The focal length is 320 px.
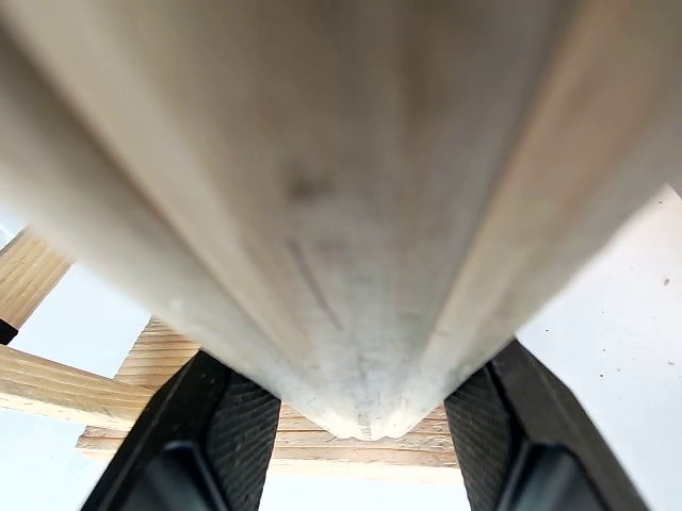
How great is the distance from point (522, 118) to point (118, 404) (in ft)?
0.599

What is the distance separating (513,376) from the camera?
0.061 metres

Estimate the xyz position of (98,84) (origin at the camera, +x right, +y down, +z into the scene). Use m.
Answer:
(-0.025, -0.019, 0.032)

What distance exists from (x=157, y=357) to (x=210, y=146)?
19.2 cm

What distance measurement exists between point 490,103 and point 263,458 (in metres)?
0.080

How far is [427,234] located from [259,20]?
28 mm

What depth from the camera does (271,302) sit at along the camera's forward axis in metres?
0.050

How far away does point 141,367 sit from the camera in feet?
0.614

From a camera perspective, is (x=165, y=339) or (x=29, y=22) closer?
(x=29, y=22)

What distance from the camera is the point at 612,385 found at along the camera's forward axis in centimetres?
19.3

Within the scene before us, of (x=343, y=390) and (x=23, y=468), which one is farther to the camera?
(x=23, y=468)

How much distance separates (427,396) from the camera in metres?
0.074

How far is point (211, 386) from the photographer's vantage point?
6.1cm

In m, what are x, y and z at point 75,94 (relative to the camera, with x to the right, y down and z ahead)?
(-0.028, -0.018, 0.033)

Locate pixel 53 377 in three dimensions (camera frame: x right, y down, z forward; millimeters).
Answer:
(-128, 44, 139)

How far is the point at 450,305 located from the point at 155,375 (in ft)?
0.613

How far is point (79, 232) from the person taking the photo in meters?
0.043

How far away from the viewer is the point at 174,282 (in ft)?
0.157

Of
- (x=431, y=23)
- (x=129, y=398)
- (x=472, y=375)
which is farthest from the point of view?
(x=129, y=398)

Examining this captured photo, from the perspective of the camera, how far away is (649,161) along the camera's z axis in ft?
0.130

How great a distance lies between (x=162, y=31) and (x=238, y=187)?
0.050ft

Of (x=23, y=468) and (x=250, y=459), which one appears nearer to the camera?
(x=250, y=459)

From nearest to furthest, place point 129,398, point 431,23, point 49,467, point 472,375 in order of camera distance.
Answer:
point 431,23
point 472,375
point 129,398
point 49,467
